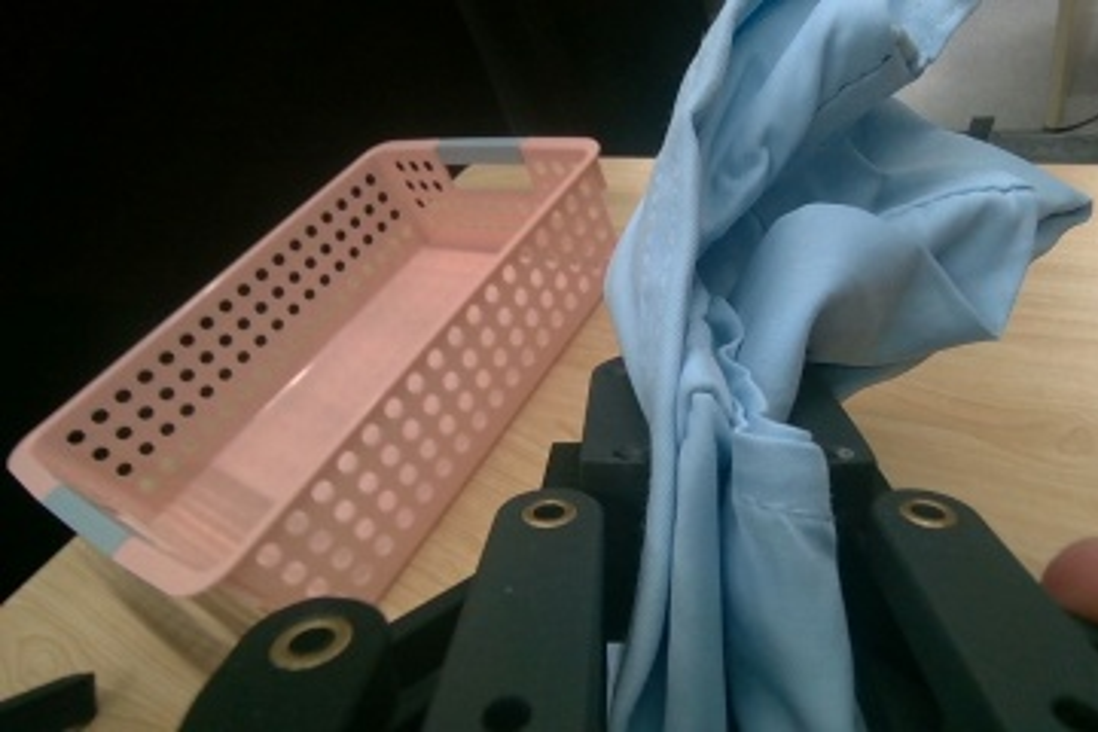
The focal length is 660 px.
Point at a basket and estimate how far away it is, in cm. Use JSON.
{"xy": [327, 379], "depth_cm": 43.7}
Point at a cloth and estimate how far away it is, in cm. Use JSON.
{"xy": [764, 379], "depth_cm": 8.8}
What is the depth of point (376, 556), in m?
0.296
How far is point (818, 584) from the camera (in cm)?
7.1
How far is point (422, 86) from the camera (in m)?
1.175
